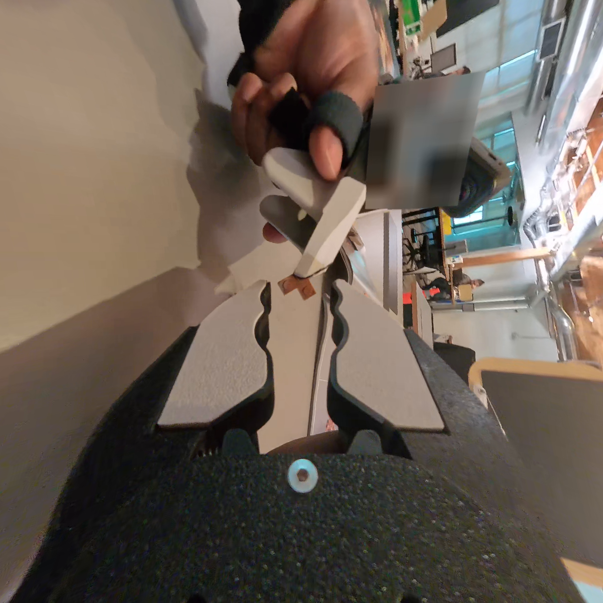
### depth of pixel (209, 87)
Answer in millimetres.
188 millimetres.

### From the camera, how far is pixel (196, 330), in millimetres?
91 millimetres.

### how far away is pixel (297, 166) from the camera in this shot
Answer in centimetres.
13.9 centimetres.

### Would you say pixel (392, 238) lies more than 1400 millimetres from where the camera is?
No.

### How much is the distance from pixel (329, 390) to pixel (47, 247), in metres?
0.131 metres.

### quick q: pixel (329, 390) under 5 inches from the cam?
Yes.

